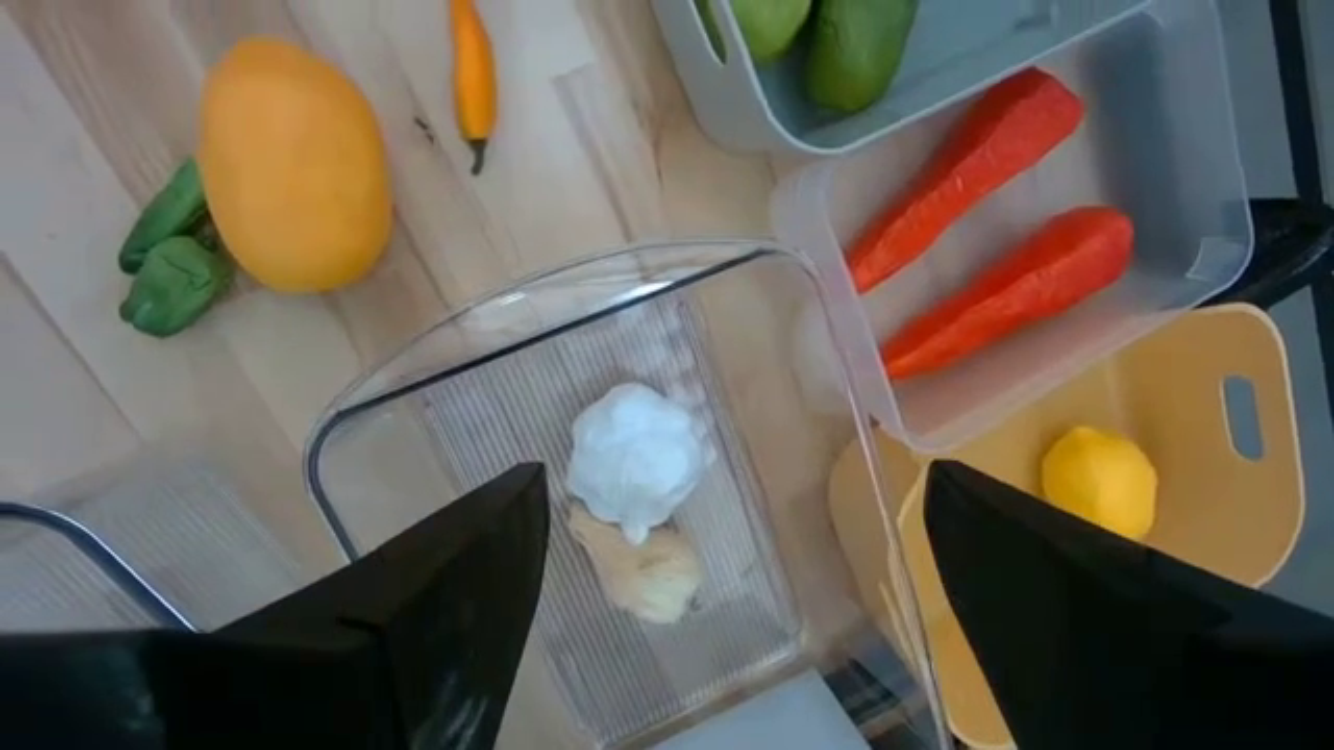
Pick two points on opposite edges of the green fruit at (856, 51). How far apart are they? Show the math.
Actual span ≈ 3.4 cm
Endpoints: (813, 43), (899, 60)
Span in pixels = √((899 - 813)² + (60 - 43)²) = 88 px
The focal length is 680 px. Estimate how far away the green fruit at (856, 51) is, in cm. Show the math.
Distance = focal length × actual span / span in pixels = 680 × 3.4 / 88 = 26.3 cm
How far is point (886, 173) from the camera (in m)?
0.31
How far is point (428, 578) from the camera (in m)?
0.07
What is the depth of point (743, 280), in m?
0.30
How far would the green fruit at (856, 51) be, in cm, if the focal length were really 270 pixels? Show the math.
Distance = focal length × actual span / span in pixels = 270 × 3.4 / 88 = 10.4 cm
